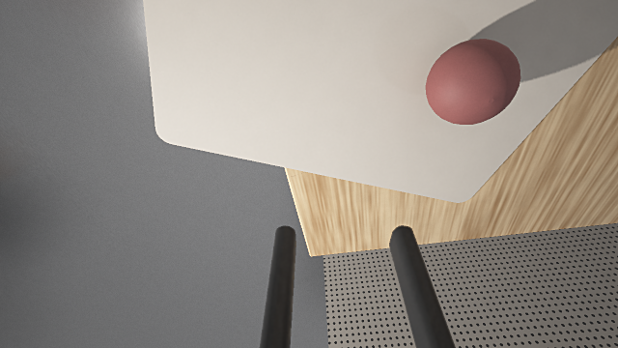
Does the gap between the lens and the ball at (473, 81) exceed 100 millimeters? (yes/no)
Yes
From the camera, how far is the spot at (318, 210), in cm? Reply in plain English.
Relative to the camera, the spot at (318, 210) sits at a depth of 31.1 centimeters.
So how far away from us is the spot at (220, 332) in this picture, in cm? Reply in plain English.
Seen from the camera, the spot at (220, 332) lies at a depth of 242.4 centimeters.
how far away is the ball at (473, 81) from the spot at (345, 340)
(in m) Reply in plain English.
The spot at (345, 340) and the ball at (473, 81) are 0.537 meters apart.
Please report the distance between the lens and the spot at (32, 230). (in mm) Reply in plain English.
The camera sees the spot at (32, 230) at a depth of 1512 millimeters.
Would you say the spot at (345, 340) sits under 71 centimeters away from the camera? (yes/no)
Yes
